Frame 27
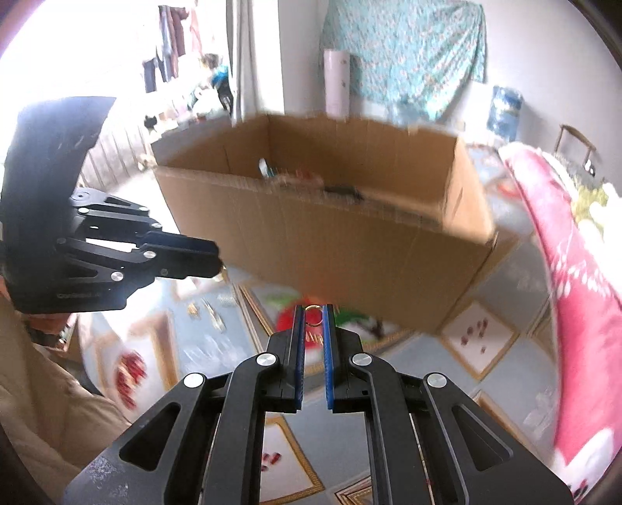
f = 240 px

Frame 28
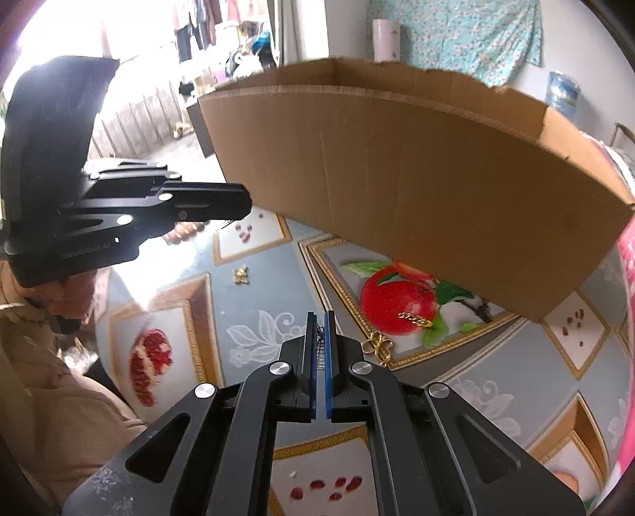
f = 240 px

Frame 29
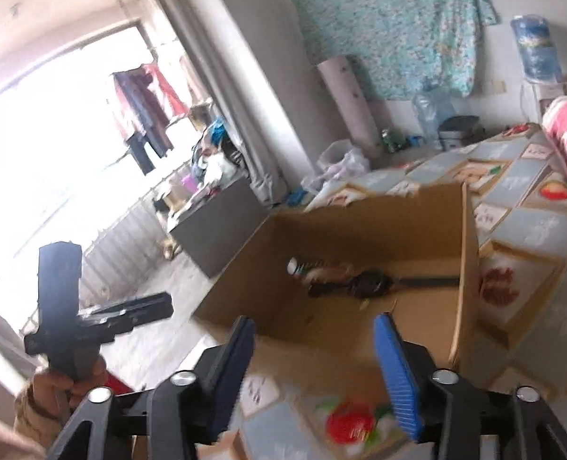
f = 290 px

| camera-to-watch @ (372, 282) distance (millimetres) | 365 |
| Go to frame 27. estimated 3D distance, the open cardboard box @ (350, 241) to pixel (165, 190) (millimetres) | 195 |
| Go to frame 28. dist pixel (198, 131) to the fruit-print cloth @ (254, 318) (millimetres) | 1479 |
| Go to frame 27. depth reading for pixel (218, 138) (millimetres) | 268 |
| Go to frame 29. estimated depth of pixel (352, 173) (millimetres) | 1714 |
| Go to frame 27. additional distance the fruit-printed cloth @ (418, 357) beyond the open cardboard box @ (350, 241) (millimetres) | 26 |
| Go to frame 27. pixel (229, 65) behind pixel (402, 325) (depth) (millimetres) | 1039 |
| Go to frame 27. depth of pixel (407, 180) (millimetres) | 310 |
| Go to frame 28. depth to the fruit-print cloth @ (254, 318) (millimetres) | 152 |
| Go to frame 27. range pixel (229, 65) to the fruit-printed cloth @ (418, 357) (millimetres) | 1936 |
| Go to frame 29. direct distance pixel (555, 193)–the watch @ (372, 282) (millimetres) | 315 |
